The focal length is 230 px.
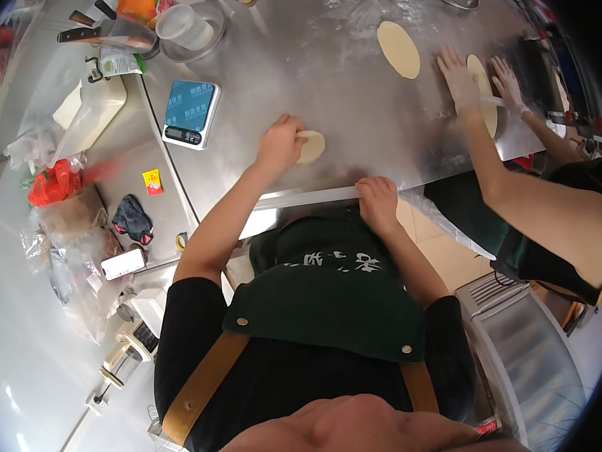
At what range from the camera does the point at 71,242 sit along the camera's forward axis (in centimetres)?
46.1

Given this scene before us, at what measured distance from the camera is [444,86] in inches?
16.74

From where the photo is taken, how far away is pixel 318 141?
44.9 cm

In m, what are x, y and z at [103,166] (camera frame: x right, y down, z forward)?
(-0.685, -0.221, 0.570)

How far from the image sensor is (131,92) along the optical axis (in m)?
0.46

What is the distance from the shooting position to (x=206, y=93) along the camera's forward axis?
0.44m

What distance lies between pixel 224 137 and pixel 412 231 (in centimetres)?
124.3

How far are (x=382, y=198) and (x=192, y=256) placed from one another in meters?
0.36

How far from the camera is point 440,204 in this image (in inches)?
25.10

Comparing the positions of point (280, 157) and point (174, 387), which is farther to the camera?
point (280, 157)

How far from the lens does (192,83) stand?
17.14 inches

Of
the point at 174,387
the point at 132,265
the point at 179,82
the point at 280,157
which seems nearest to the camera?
the point at 174,387

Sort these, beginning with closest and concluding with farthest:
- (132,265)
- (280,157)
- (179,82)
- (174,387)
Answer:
1. (174,387)
2. (280,157)
3. (179,82)
4. (132,265)

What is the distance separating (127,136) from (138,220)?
278mm

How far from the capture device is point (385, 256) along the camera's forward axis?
39.4 centimetres

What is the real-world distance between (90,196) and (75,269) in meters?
0.26

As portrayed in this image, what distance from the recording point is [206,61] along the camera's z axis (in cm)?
46.1

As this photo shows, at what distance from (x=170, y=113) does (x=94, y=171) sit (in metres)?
0.45

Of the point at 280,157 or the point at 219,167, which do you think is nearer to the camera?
the point at 280,157

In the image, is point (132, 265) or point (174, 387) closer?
point (174, 387)

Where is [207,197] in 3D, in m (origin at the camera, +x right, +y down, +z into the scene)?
(-0.246, -0.077, 0.575)

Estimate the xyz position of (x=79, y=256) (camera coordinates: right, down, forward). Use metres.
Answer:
(-0.720, 0.094, 0.489)

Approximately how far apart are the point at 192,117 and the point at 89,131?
1.207ft
